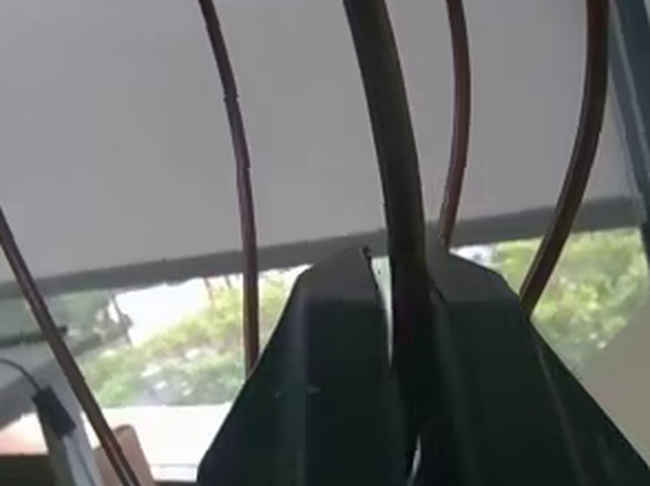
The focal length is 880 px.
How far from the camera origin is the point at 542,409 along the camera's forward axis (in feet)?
0.229

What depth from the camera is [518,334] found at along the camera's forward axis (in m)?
0.076

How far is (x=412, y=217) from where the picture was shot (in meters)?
0.083

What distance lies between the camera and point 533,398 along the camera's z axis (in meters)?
0.070
